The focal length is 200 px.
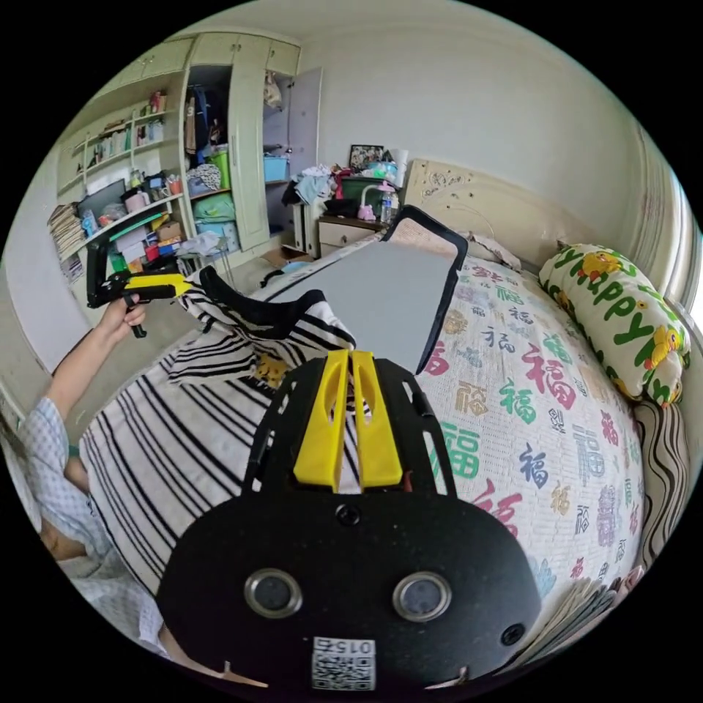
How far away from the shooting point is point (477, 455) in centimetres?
30.8

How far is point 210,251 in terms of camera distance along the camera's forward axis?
1015 millimetres

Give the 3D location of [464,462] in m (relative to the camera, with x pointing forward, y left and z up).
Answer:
(0.301, -0.197, -0.185)

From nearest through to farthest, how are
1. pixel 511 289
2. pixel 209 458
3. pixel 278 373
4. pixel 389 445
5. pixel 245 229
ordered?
pixel 389 445 → pixel 209 458 → pixel 278 373 → pixel 511 289 → pixel 245 229

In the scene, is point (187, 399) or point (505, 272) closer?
point (187, 399)

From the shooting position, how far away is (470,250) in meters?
1.159

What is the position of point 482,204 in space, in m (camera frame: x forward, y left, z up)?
(1.223, -1.080, 1.255)

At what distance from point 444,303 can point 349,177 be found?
60.83 inches

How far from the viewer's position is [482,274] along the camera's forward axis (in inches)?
37.42

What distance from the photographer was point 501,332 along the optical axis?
579 millimetres

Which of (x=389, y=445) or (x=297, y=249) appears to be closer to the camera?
(x=389, y=445)

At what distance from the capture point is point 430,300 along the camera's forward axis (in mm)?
661

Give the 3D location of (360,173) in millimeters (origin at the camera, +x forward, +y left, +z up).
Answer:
(1323, -74, 1534)

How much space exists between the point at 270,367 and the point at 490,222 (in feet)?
6.414

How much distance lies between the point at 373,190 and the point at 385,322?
148.4 centimetres

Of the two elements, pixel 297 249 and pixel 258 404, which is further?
pixel 297 249

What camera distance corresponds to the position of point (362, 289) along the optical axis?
0.675m

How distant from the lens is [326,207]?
160.1cm

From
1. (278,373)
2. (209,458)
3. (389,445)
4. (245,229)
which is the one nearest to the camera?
(389,445)

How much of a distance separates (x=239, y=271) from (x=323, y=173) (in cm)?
129.6

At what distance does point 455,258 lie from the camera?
1081 mm

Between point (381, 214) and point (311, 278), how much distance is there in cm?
122.9

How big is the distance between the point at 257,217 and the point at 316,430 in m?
2.610
